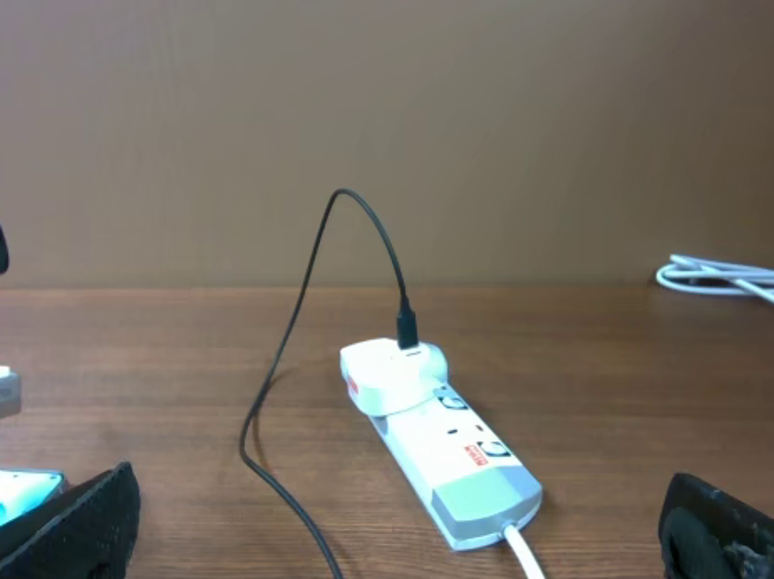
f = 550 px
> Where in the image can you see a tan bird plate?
I can't answer that: there isn't a tan bird plate in the photo.
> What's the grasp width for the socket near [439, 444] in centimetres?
6.6 cm
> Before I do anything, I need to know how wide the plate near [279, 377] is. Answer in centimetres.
There isn't a plate in this view.
